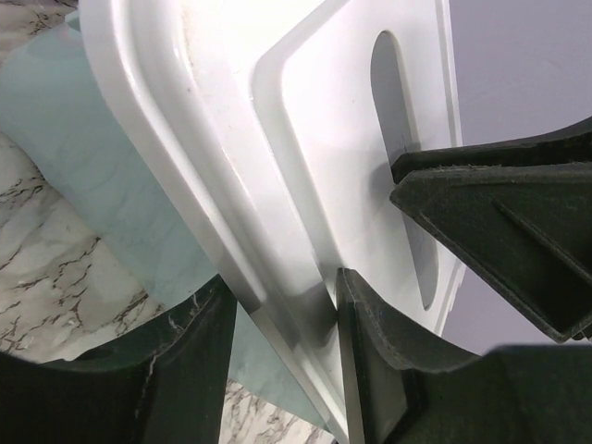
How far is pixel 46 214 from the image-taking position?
206 millimetres

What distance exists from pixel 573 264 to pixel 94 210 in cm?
22.2

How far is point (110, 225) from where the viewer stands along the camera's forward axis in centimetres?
22.6

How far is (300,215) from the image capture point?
130 mm

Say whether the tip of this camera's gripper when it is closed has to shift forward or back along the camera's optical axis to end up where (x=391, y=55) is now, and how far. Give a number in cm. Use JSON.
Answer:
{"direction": "forward", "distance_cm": 2.4}

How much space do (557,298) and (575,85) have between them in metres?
0.405

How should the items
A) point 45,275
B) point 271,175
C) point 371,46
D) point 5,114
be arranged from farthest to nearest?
point 45,275 > point 5,114 > point 371,46 > point 271,175

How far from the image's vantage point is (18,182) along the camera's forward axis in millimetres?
194

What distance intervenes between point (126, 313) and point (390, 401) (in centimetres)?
21.6

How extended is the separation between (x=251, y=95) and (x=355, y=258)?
0.075 meters

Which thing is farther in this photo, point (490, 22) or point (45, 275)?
point (490, 22)

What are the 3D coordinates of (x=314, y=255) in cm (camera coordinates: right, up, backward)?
(0.7, -1.2, -13.7)

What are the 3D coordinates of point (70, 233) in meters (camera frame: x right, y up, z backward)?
(-0.120, -0.006, -0.216)

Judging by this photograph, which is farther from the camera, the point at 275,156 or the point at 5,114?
the point at 5,114

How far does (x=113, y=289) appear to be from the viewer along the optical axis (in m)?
0.239

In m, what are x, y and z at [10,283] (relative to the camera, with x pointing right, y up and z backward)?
(-0.137, -0.030, -0.194)

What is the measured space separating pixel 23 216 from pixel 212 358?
0.470ft

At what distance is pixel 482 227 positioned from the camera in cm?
14.4

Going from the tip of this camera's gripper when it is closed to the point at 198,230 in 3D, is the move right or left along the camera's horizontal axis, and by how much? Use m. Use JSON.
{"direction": "left", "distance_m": 0.023}

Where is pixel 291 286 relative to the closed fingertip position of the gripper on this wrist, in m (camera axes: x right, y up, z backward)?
(0.001, 0.001, 0.024)

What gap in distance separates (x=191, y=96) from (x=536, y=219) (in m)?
0.120

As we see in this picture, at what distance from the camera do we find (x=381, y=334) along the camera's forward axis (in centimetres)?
8.5

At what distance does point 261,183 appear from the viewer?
11.0 cm

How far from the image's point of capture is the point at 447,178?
0.142 m

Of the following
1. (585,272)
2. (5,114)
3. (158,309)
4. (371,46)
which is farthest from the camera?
(158,309)

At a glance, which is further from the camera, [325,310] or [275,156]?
[325,310]

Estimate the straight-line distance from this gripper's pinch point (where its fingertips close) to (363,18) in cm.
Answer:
10.1
